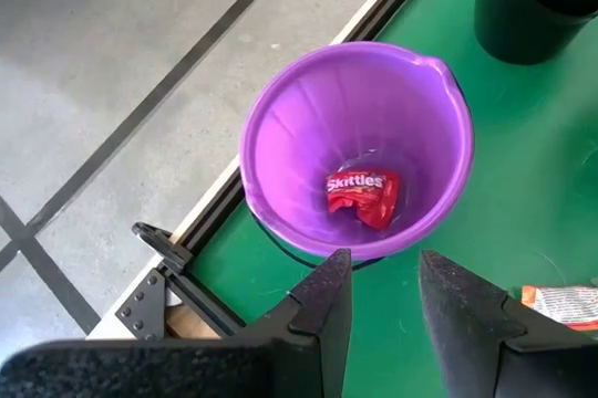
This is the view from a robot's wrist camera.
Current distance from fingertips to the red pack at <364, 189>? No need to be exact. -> 25cm
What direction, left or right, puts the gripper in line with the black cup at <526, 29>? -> right
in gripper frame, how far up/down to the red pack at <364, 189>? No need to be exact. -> 5cm down
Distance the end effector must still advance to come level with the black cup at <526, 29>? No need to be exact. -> 27cm
